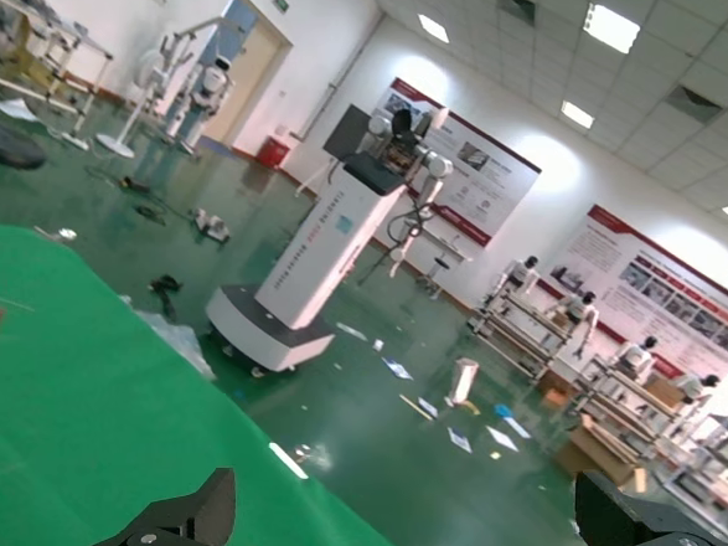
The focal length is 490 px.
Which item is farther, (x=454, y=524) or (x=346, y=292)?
(x=346, y=292)

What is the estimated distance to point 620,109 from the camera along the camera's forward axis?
677.6 centimetres

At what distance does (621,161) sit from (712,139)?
216.0 centimetres

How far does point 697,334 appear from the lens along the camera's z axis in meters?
7.697

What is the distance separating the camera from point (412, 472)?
8.471ft

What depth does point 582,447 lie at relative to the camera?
4118 millimetres

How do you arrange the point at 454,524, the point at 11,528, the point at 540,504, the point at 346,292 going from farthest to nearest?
the point at 346,292
the point at 540,504
the point at 454,524
the point at 11,528

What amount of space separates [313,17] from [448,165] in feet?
22.370

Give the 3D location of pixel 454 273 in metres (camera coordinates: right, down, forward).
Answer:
(1.606, 0.011, 8.623)

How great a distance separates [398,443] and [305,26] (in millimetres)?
7502

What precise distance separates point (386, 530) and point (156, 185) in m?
3.518

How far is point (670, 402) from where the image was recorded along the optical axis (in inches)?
263.71

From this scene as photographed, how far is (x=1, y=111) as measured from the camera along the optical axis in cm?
356.9

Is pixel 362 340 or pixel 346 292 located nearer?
pixel 362 340

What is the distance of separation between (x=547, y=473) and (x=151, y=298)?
330.6 centimetres

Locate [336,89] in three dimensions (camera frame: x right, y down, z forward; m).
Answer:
(-0.523, -3.518, 9.357)

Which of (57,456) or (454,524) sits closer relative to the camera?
(57,456)

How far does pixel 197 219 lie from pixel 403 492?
272.5cm

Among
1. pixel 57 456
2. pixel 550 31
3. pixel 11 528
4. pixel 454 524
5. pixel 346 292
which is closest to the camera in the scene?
pixel 11 528

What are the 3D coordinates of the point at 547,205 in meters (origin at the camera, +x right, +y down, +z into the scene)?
(3.166, -1.166, 8.350)

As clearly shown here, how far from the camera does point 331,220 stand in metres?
2.464

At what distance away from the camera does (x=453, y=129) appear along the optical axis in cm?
873.8

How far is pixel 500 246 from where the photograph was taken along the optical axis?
27.821 ft
